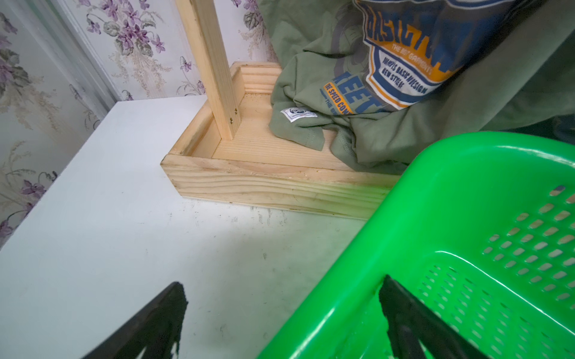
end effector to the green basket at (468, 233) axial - 5.6 centimetres.
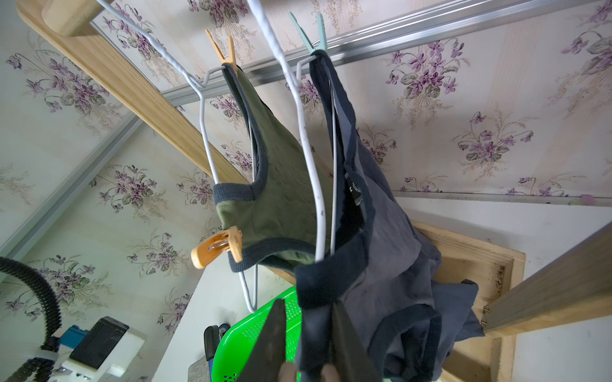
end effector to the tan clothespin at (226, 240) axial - 5.8 centimetres.
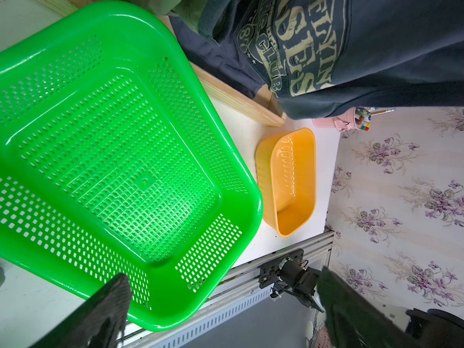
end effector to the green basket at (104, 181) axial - 19.8 centimetres.
